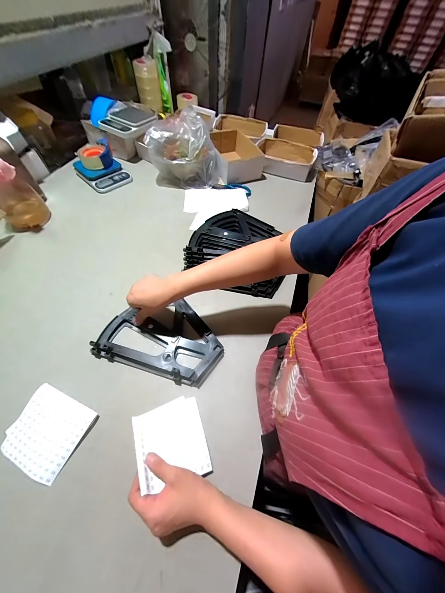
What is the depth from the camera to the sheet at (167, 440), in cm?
38.1
